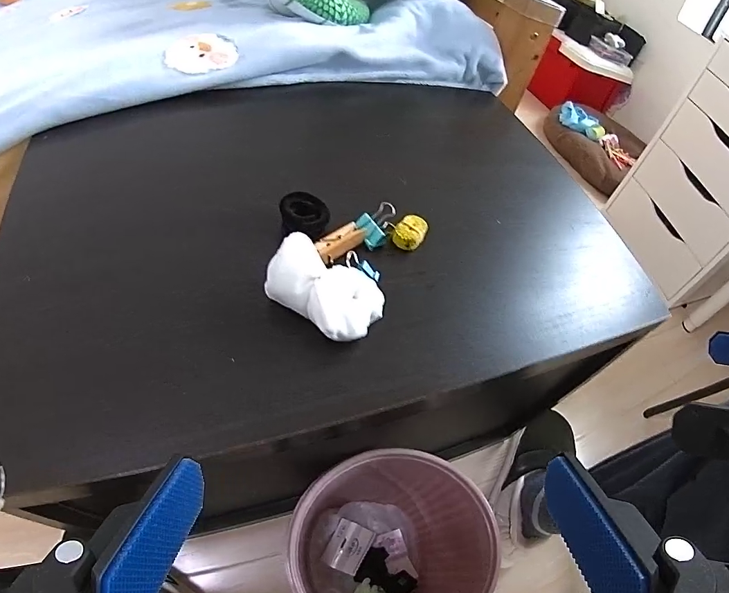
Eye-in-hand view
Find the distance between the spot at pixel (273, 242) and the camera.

It's roughly 0.301 meters from the lens.

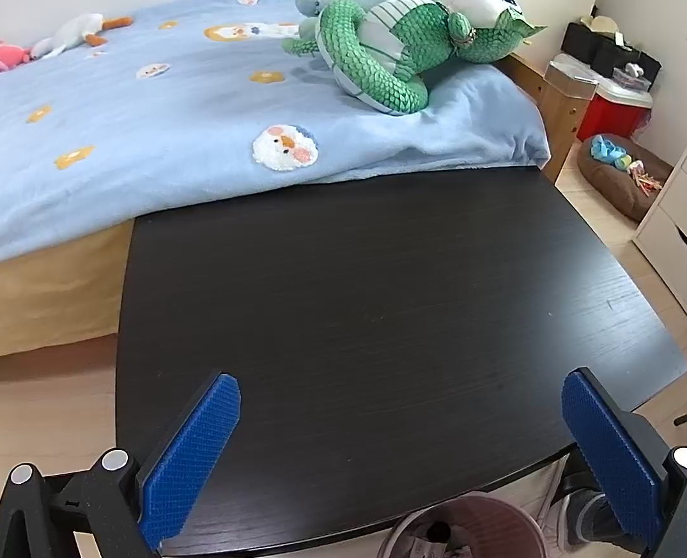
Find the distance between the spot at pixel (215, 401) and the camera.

It's roughly 0.102 meters from the lens.

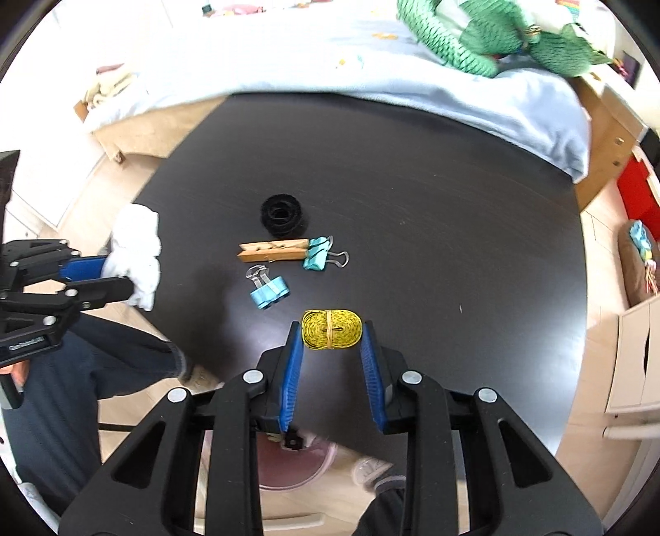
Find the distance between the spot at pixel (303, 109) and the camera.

It's roughly 0.310 meters from the lens.

